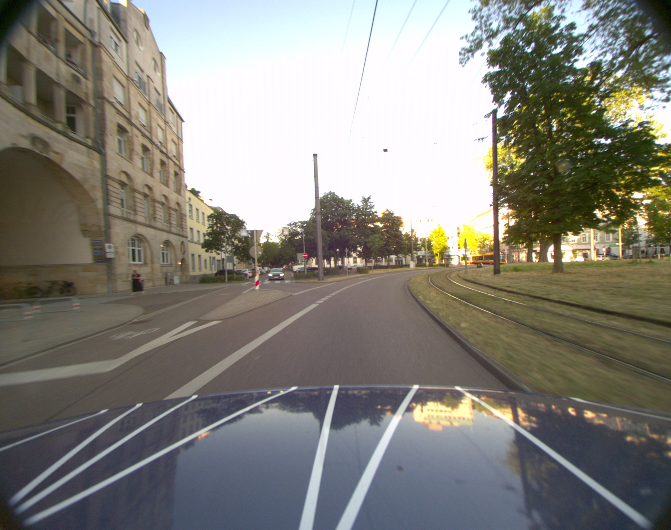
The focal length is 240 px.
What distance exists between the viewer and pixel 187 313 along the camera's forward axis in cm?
903

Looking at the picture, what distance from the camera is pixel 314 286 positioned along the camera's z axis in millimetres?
17094

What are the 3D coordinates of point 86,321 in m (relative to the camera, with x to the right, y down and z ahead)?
(-8.47, 1.82, 7.97)

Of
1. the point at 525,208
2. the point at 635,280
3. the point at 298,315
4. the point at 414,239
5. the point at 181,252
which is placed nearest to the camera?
the point at 298,315

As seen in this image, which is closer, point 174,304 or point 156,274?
point 174,304

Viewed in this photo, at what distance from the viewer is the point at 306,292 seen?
43.6 feet

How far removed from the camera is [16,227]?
591 inches

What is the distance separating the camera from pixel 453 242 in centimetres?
7281

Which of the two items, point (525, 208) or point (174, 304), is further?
point (525, 208)

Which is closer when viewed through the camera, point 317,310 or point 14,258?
point 317,310

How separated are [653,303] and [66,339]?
14.6 meters

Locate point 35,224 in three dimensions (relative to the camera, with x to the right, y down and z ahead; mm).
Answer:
(-19414, -2774, 15182)

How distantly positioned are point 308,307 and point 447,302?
5.21 meters

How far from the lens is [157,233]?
72.9 feet

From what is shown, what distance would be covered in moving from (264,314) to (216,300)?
5828 mm

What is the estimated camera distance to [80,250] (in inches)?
618

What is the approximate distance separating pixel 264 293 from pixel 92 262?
12753 millimetres

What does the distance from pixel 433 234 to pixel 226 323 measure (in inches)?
2387

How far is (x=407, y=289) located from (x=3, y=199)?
994 inches

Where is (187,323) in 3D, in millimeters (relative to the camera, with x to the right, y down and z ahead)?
(-4475, 1679, 7077)

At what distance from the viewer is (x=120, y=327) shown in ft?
23.2

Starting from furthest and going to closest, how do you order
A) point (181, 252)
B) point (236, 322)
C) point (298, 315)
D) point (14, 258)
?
1. point (181, 252)
2. point (14, 258)
3. point (298, 315)
4. point (236, 322)

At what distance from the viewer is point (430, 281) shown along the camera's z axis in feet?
58.4
